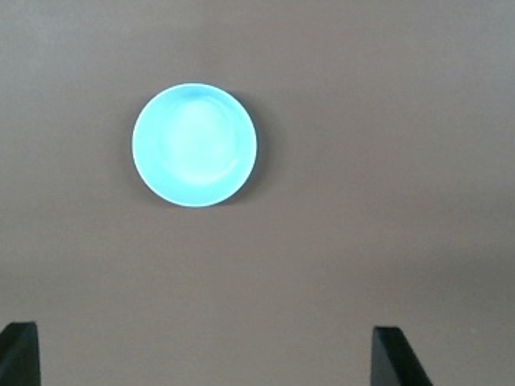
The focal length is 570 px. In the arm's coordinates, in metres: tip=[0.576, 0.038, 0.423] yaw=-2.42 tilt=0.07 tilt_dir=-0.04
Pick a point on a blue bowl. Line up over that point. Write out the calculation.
Blue bowl: pixel (196, 145)
Where the gripper would land: (255, 164)
Gap right in the picture ≈ -0.060 m
Gap up in the picture ≈ 0.021 m
Picture right, in the arm's axes = (cos(yaw), sin(yaw)) = (cos(-2.42), sin(-2.42)) = (-0.751, -0.661)
Picture up, in the arm's axes = (-sin(yaw), cos(yaw)) = (0.661, -0.751)
Move = gap right × picture right + gap up × picture up = -0.060 × (-0.751, -0.661) + 0.021 × (0.661, -0.751) = (0.059, 0.024) m
Goal = tip + move = (0.576, 0.038) + (0.059, 0.024) = (0.635, 0.062) m
Length of the move = √(0.059² + 0.024²) = 0.064 m
Lined up before the move (within 0.02 m)? 0.064 ≥ 0.02, so no
